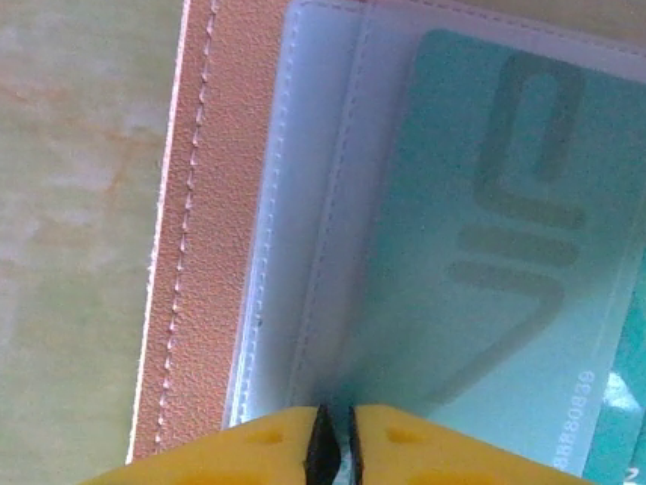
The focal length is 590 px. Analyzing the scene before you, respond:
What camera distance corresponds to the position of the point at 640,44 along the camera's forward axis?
0.352 feet

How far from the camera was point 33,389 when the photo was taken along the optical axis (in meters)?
0.087

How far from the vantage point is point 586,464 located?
101mm

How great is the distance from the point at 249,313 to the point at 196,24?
41 millimetres

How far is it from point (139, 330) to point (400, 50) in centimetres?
5.6

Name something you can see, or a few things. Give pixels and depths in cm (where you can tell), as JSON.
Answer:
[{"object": "clear plastic sleeve page", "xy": [329, 227]}, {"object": "small folding card holder", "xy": [216, 183], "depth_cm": 8.3}]

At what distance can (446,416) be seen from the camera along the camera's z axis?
94mm

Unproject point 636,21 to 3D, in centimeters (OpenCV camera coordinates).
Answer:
(5.8, -4.1, 10.6)

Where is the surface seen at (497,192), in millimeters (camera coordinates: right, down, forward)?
(26, -7, 87)

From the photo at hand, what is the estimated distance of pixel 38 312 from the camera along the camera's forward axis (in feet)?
0.280

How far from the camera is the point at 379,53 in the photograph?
80 mm

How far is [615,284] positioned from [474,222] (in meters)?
0.027

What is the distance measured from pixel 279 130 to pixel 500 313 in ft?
0.144

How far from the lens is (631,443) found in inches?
4.03

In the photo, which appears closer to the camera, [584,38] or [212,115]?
[212,115]

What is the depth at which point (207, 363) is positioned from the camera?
89 millimetres
